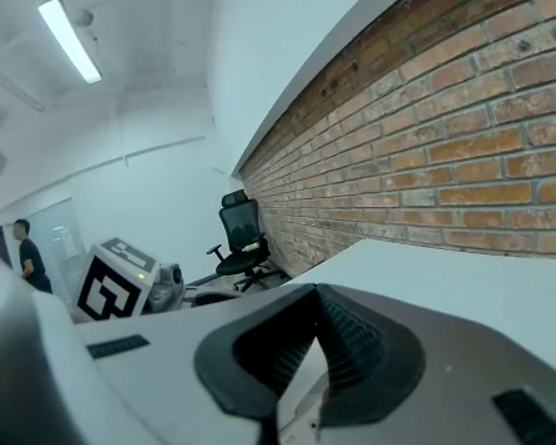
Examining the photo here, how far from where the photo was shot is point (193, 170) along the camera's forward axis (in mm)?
2732

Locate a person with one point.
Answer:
(29, 253)

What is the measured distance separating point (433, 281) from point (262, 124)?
1.06 meters

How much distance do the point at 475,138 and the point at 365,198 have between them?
16.69 inches

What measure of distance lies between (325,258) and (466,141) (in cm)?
97.0

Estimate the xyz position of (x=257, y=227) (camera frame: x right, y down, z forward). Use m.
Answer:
(-0.240, 0.059, 2.243)

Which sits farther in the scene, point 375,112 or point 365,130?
point 365,130

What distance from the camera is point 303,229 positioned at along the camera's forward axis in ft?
4.26

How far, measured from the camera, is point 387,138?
1.519ft

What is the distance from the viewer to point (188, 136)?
2667mm

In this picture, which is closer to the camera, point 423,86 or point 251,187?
point 423,86

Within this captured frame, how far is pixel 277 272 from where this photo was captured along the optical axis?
7.556ft

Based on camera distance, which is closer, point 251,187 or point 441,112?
point 441,112

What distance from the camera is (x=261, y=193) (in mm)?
2035

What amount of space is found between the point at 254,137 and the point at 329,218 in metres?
0.78

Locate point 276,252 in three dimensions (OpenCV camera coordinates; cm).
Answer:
(-2.7, 36.2, 231.8)

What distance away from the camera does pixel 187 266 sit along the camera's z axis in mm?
2775

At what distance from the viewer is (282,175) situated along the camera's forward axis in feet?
4.30
